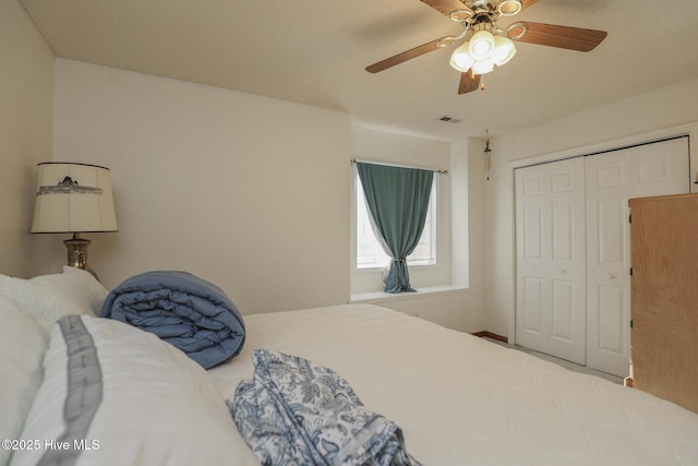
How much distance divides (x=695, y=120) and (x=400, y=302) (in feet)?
9.53

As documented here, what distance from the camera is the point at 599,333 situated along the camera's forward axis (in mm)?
3238

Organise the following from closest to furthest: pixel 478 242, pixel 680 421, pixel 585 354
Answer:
pixel 680 421, pixel 585 354, pixel 478 242

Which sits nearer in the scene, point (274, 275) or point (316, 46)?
point (316, 46)

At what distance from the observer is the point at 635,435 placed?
953 mm

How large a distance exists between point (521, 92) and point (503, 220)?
1.72 meters

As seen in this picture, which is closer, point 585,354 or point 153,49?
point 153,49

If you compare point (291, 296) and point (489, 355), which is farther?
point (291, 296)

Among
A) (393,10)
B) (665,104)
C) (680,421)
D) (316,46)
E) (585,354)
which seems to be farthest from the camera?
(585,354)

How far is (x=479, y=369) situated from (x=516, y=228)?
309 centimetres

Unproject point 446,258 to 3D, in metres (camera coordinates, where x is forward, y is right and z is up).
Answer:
(4.61, 1.32, -0.34)

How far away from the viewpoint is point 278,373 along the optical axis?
870 millimetres

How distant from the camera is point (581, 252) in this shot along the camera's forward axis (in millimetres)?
3385

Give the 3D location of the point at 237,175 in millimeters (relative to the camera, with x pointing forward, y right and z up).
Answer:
(2914, -954, 493)

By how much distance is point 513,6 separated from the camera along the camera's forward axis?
1.51 metres

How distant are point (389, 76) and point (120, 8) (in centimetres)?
173

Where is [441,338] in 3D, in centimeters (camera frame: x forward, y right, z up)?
(179, 48, -55)

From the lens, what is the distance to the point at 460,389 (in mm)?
1223

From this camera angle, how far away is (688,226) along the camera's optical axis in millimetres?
2223

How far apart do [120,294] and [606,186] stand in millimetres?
3844

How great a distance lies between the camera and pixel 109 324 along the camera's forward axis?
824 millimetres

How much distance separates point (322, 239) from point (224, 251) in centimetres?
91

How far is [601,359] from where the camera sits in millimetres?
3219
